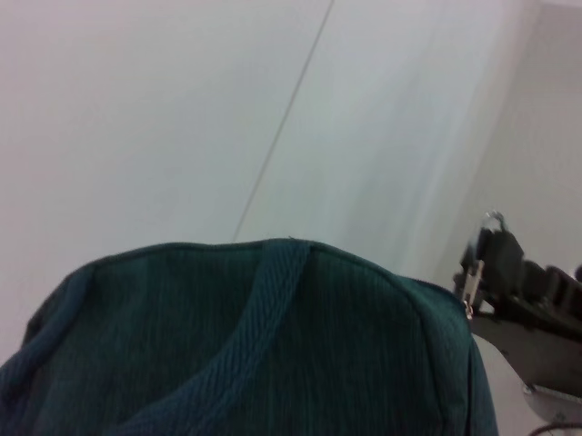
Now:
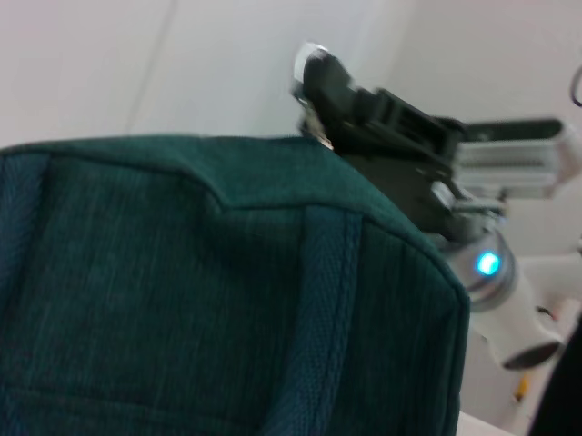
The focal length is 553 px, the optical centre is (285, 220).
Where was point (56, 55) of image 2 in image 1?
[174, 191]
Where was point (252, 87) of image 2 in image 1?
[338, 207]
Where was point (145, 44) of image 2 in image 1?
[247, 176]
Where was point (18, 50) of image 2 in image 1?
[143, 188]
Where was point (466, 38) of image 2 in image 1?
[547, 153]
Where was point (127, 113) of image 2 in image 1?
[227, 236]
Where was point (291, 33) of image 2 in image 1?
[376, 156]
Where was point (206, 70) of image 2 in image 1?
[298, 194]
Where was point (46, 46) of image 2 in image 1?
[166, 184]
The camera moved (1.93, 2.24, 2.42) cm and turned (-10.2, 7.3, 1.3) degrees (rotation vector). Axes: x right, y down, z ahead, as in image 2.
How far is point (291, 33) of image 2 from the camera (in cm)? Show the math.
Match in image 1: (376, 156)
Lens distortion: small
Without the rotation = (376, 156) rotated by (10.2, -7.3, -1.3) degrees = (304, 53)
Parallax in y = 53 − 33 = 20 px
Pixels from centre = 53 − 220 = -167 px
Depth = (focal length × move down − pixels from centre × move ahead) ÷ parallax = (553 × 2.24 − (-167) × 2.42) ÷ 20 = (1238.72 − (-404.14)) ÷ 20 = 1642.86 ÷ 20 = 82.1 cm
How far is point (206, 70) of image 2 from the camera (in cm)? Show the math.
Match in image 1: (298, 194)
Lens distortion: small
Without the rotation = (298, 194) rotated by (10.2, -7.3, -1.3) degrees = (225, 93)
Parallax in y = 93 − 70 = 23 px
Pixels from centre = 93 − 220 = -127 px
Depth = (focal length × move down − pixels from centre × move ahead) ÷ parallax = (553 × 2.24 − (-127) × 2.42) ÷ 23 = (1238.72 − (-307.34)) ÷ 23 = 1546.06 ÷ 23 = 67.2 cm
